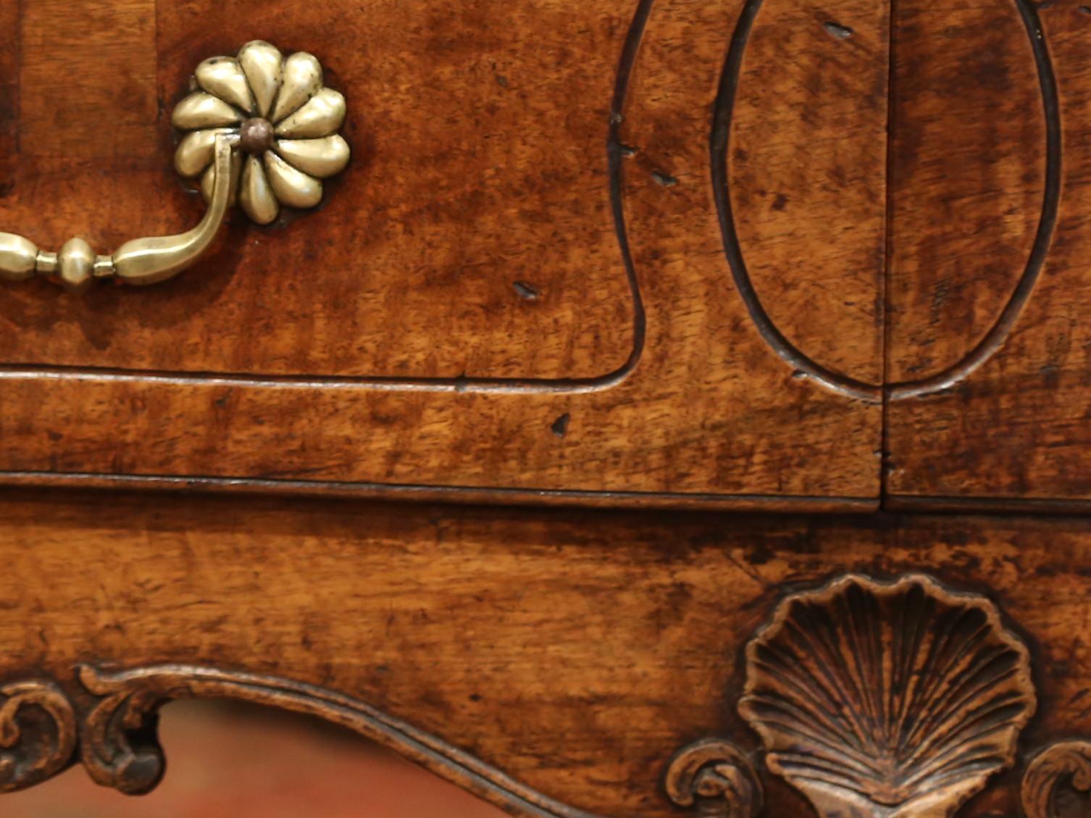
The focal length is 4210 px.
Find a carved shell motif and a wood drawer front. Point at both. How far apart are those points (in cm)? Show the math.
Carved shell motif: pixel (887, 706), depth: about 115.5 cm
Wood drawer front: pixel (83, 3), depth: about 113.7 cm
Difference across the image: about 29.2 cm
Depth difference = 115.5 - 113.7 = 1.8 cm
Total distance = sqrt(difference across the image^2 + depth difference^2) = sqrt(29.2^2 + 1.8^2) = 29.3 cm
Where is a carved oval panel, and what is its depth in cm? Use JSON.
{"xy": [963, 154], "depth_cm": 110.9}
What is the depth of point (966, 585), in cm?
114.4
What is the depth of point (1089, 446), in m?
1.121
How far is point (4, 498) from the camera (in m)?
1.172
